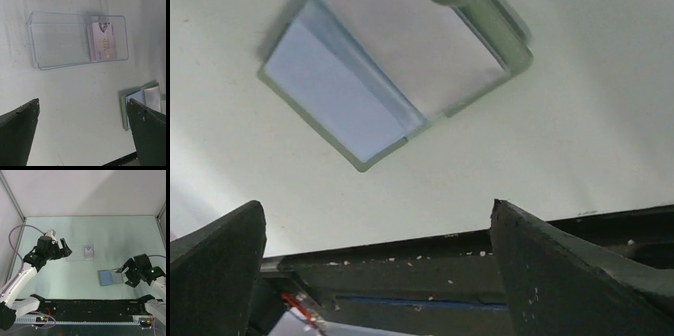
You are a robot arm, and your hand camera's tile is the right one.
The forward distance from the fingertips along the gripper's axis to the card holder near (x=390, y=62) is 4.1 in.
